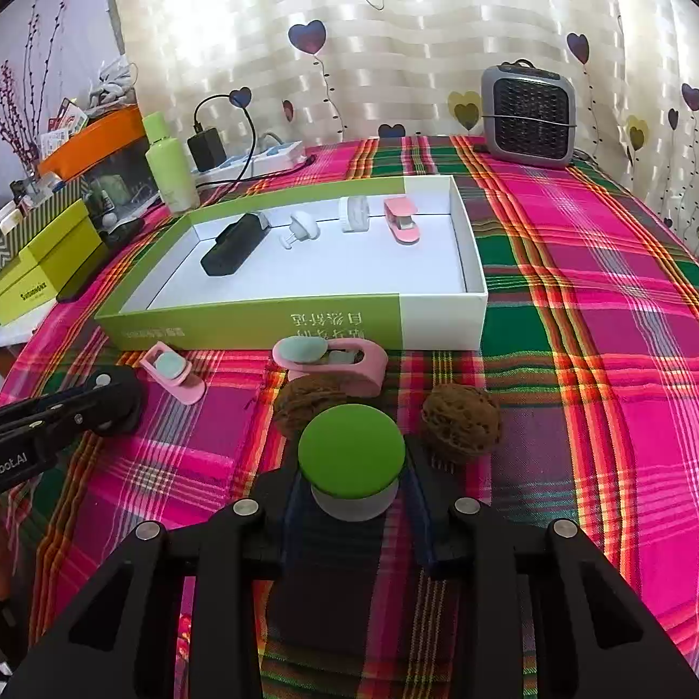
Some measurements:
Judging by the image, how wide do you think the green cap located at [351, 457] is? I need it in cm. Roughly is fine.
~3 centimetres
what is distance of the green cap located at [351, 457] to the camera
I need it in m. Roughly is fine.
~0.10 metres
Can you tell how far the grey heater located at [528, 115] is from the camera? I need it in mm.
~265 millimetres
